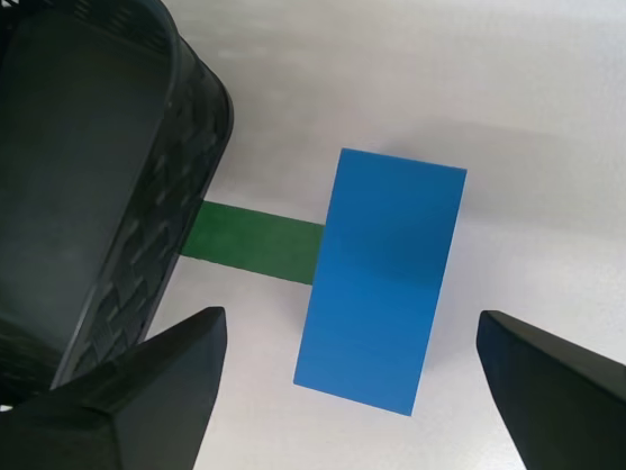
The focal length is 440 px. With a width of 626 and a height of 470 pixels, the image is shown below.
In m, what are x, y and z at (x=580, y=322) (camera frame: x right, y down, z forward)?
(0.101, 0.033, 0.162)

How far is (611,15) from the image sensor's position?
0.16 metres

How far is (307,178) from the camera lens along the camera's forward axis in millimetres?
186

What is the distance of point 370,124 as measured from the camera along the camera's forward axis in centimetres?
18.0

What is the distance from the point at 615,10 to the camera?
0.16 metres

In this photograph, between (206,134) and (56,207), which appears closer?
(206,134)

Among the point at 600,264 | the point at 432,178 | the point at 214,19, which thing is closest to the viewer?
the point at 432,178

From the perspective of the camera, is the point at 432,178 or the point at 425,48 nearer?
the point at 432,178

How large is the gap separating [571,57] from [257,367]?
0.18 m

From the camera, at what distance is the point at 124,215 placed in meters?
0.14

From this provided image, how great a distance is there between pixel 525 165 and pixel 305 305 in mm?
104

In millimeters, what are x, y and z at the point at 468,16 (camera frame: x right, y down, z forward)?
(61, -85, 170)

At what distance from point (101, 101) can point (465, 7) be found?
16.5cm

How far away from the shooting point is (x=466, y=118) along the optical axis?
0.17 m

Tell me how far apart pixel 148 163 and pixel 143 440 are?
94 millimetres

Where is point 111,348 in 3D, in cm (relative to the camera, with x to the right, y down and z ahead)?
(-8.0, 4.5, 17.1)

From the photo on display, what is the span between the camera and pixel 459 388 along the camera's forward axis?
0.17 m

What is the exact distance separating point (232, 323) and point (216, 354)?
0.10 metres

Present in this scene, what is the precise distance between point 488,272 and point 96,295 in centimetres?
14.3

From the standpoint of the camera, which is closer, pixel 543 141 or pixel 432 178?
pixel 432 178

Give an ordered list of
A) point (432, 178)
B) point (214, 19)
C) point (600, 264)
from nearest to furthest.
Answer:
point (432, 178) < point (600, 264) < point (214, 19)

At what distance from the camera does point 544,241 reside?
0.17m

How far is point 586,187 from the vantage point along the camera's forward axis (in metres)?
0.16
